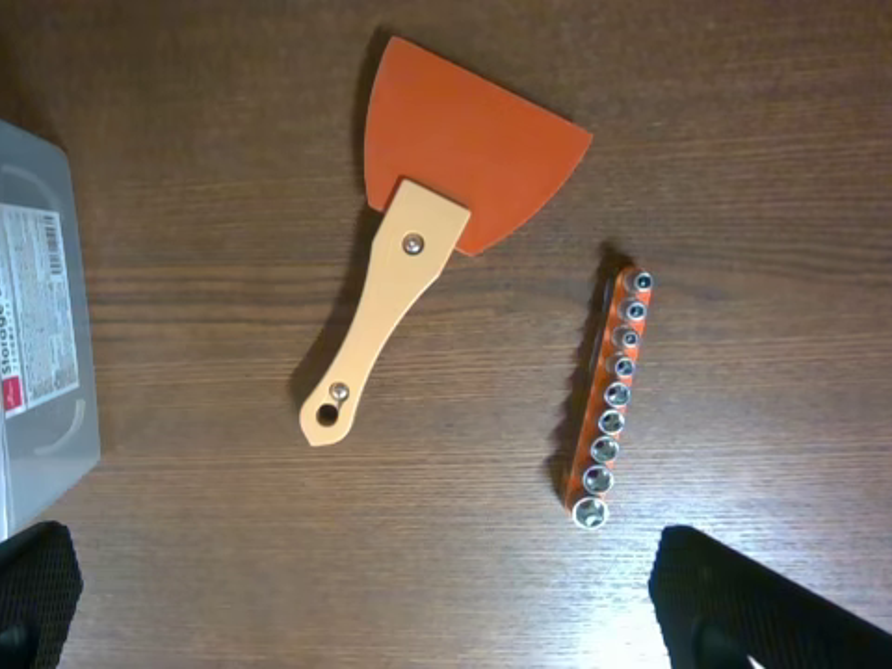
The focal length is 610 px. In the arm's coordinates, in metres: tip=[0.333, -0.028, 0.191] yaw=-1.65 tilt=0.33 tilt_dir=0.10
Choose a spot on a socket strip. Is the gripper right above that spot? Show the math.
Socket strip: pixel (610, 398)
Where the gripper would land: (386, 362)
Gap right in the picture ≈ 0.101 m
Gap up in the picture ≈ -0.012 m
Picture right, in the arm's axes = (cos(yaw), sin(yaw)) = (cos(-1.65), sin(-1.65)) = (-0.079, -0.997)
Picture up, in the arm's axes = (-sin(yaw), cos(yaw)) = (0.997, -0.079)
Move = gap right × picture right + gap up × picture up = 0.101 × (-0.079, -0.997) + (-0.012) × (0.997, -0.079) = (-0.020, -0.100) m
Target = tip + move = (0.333, -0.028) + (-0.020, -0.100) = (0.313, -0.128) m
Length of the move = √((-0.020)² + (-0.100)²) = 0.102 m
Lined up (within 0.02 m)? 0.102 ≥ 0.02, so no
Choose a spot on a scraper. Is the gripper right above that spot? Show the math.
Scraper: pixel (411, 262)
Where the gripper would land: (386, 362)
Gap right in the picture ≈ 0.010 m
Gap up in the picture ≈ 0.048 m
Picture right, in the arm's axes = (cos(yaw), sin(yaw)) = (cos(-1.65), sin(-1.65)) = (-0.079, -0.997)
Picture up, in the arm's axes = (-sin(yaw), cos(yaw)) = (0.997, -0.079)
Move = gap right × picture right + gap up × picture up = 0.010 × (-0.079, -0.997) + 0.048 × (0.997, -0.079) = (0.047, -0.014) m
Target = tip + move = (0.333, -0.028) + (0.047, -0.014) = (0.380, -0.042) m
Length of the move = √(0.047² + (-0.014)²) = 0.049 m
Lined up (within 0.02 m)? 0.049 ≥ 0.02, so no
